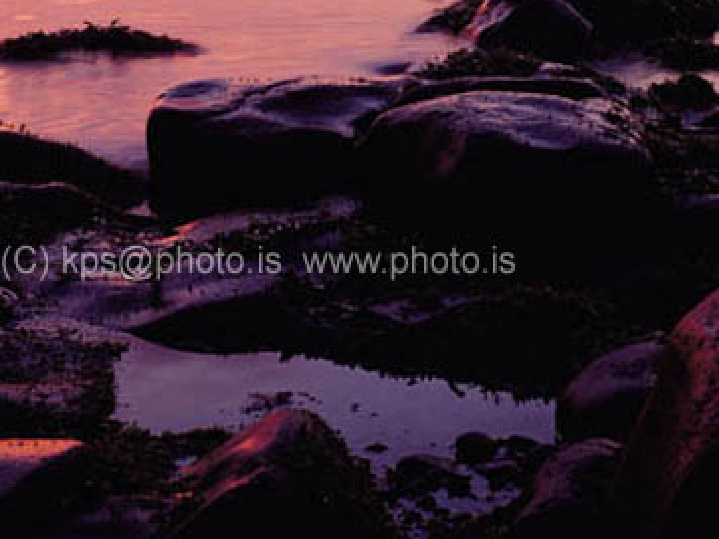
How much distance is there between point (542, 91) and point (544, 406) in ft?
12.0

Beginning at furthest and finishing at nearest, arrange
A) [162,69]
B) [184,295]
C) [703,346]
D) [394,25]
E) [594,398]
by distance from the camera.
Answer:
[394,25] > [162,69] > [184,295] > [594,398] > [703,346]

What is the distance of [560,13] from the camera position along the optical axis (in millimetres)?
16235

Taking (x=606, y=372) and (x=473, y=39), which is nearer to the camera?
(x=606, y=372)

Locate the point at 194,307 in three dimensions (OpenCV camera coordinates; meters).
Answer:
(-0.94, 0.22, 7.08)

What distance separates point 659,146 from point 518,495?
3.96m

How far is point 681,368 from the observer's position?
430 cm

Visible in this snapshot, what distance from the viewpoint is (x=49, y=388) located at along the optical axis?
19.4 feet

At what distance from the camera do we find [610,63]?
51.6 feet

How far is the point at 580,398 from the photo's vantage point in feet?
19.1

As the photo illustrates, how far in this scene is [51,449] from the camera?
4.82 meters

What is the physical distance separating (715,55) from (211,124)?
8.36 metres

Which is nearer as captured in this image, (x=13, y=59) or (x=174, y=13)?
(x=13, y=59)

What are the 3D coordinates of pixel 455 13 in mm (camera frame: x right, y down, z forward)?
(1345, -3631, 17830)

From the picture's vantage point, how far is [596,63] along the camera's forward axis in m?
15.7

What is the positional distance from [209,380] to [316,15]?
12282 mm

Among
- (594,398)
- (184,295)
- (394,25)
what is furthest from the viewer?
(394,25)

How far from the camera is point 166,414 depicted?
20.0 feet

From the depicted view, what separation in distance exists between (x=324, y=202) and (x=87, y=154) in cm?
253

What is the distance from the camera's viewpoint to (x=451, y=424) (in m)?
6.06

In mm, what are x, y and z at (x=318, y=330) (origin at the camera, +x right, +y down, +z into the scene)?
(-234, 339, 6976)

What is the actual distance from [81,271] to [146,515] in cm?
319

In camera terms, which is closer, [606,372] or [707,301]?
[707,301]
